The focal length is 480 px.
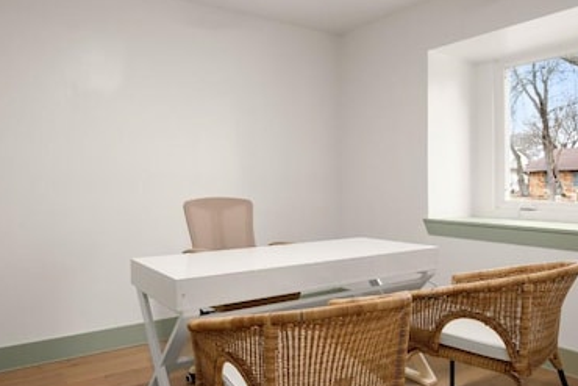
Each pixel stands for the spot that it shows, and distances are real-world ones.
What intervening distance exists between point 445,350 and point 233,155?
85.1 inches

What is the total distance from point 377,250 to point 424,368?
2.43 feet

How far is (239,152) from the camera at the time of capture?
367 cm

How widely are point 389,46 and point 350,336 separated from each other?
2907 mm

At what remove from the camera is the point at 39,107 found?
284 cm

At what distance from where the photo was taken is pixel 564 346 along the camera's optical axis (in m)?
2.81

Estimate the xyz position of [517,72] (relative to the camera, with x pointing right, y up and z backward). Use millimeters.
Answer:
(1666, 886, -3571)

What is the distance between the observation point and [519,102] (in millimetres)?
3560

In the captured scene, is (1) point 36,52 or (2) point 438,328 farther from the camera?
(1) point 36,52

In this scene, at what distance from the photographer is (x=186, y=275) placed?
1791mm

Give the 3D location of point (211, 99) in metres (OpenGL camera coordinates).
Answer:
(-0.58, 0.70, -3.51)

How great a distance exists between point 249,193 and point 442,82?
5.47 ft

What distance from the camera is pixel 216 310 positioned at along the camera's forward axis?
2521 mm

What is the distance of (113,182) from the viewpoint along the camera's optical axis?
3116 millimetres

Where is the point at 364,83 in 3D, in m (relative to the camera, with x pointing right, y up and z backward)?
(0.63, 0.92, -4.02)

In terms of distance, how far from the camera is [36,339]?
285cm

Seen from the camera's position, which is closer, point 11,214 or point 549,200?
point 11,214

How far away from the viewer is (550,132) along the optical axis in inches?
132

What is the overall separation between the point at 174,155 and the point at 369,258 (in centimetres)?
170

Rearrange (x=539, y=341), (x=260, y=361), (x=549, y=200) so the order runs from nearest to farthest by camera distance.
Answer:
(x=260, y=361)
(x=539, y=341)
(x=549, y=200)

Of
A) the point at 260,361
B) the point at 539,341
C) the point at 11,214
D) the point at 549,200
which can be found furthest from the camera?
the point at 549,200

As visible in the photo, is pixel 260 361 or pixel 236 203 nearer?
pixel 260 361

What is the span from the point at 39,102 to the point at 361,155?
2.46 meters
